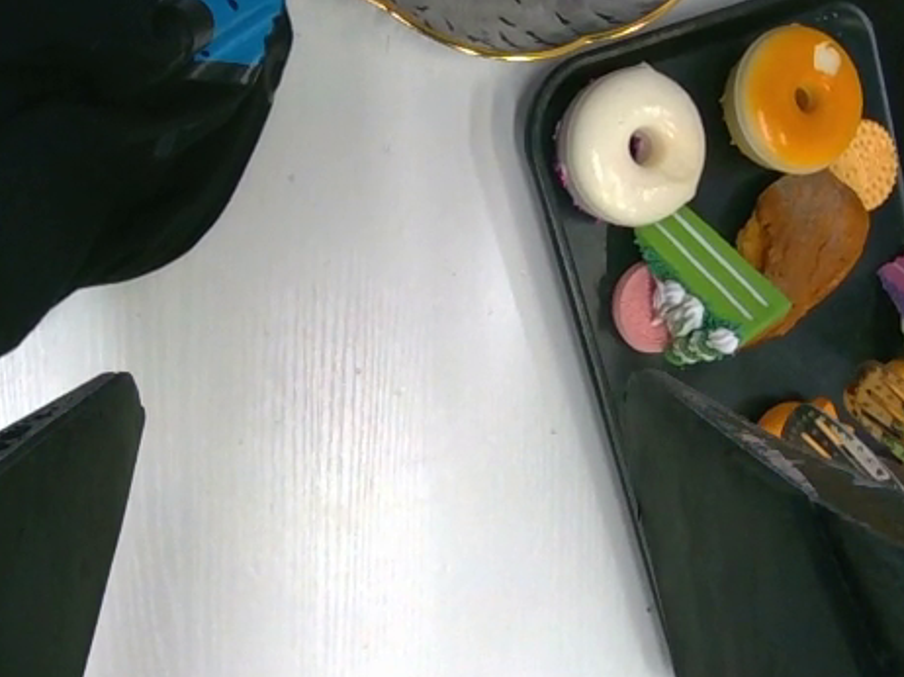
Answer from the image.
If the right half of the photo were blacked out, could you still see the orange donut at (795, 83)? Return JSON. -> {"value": "no"}
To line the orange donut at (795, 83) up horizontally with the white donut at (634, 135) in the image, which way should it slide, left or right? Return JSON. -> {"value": "left"}
